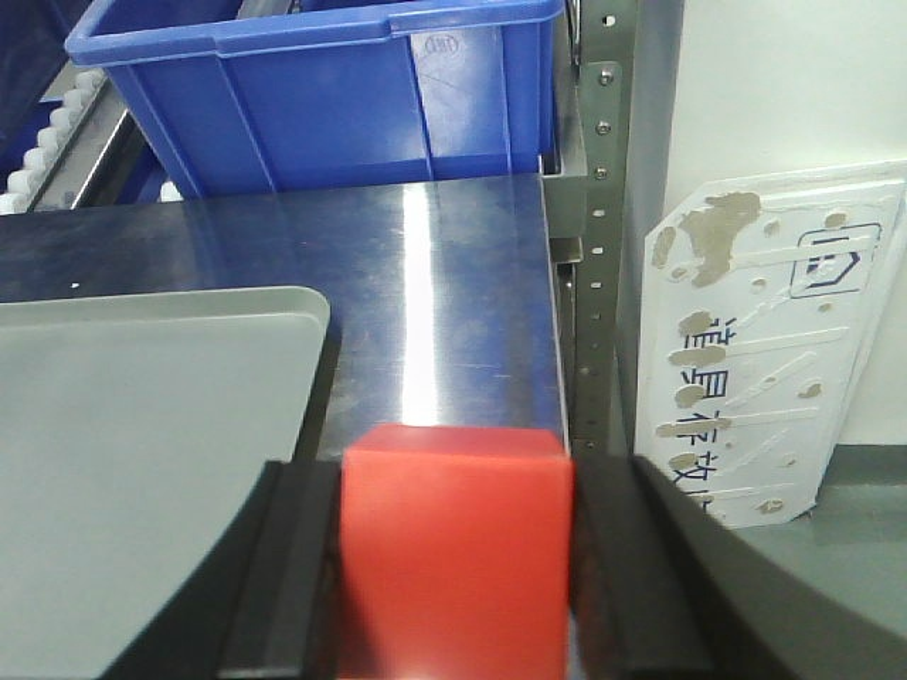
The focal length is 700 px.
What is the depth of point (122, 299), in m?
0.477
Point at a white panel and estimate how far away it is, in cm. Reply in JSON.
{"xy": [764, 342], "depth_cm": 95.1}
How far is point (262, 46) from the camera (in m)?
0.487
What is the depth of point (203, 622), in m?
0.076
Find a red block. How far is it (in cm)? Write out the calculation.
Location: (455, 546)
Endpoints: (338, 551), (568, 554)
Span in pixels = sqrt((568 - 338)^2 + (554 - 551)^2) = 230 px
True span: about 3.2 cm
Depth = focal length * true span / span in pixels = 700 * 3.2 / 230 = 9.7 cm
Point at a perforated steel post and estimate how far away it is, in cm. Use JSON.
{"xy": [608, 214], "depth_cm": 77.6}
